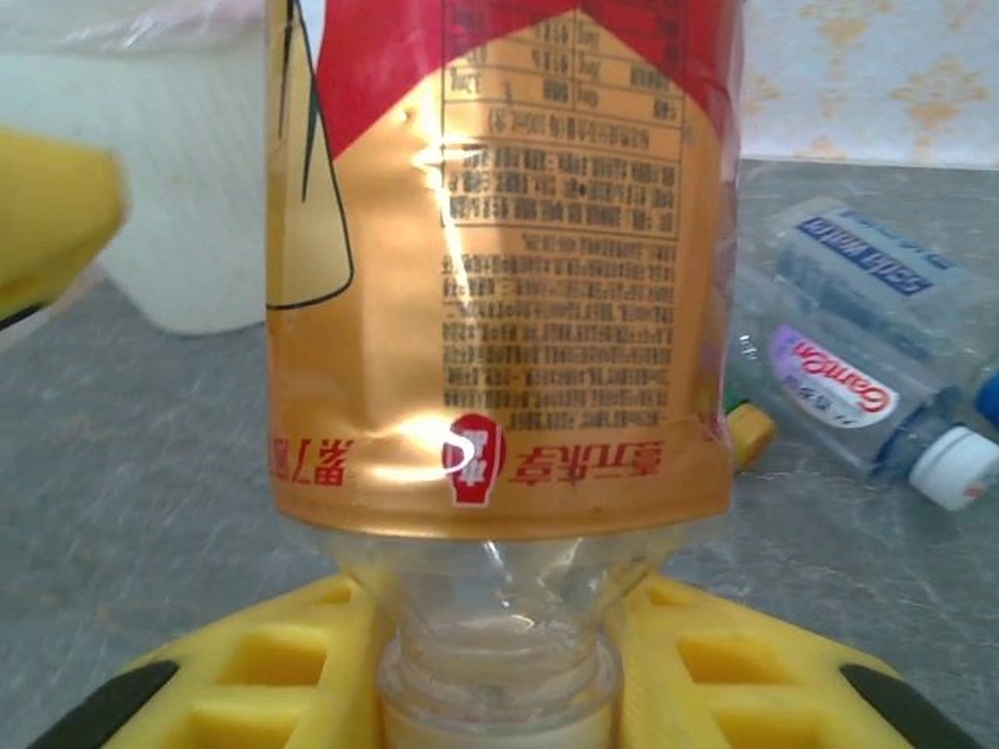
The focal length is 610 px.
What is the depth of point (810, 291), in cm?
32.3
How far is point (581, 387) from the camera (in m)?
0.062
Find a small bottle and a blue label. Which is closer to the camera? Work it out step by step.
Small bottle: at (831, 383), depth ≈ 26.4 cm
Blue label: at (848, 245), depth ≈ 31.5 cm
Comparison: 26.4 < 31.5
Closer to the camera: small bottle
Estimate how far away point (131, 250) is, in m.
0.425
